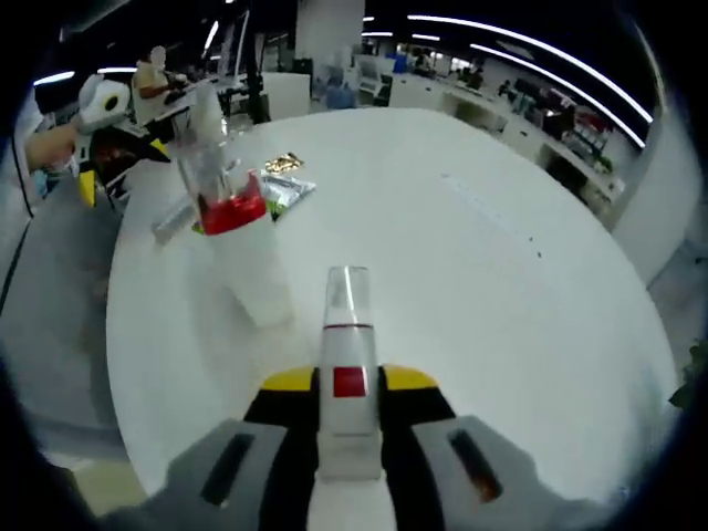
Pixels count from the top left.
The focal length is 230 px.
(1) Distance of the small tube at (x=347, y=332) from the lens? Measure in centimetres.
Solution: 10.9 centimetres.
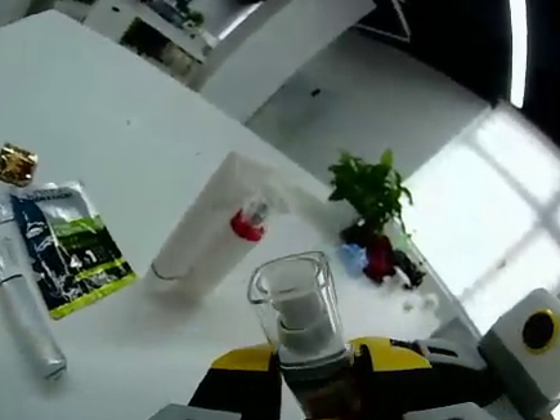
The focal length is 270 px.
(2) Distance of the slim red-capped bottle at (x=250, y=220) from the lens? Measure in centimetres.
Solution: 27.4 centimetres.
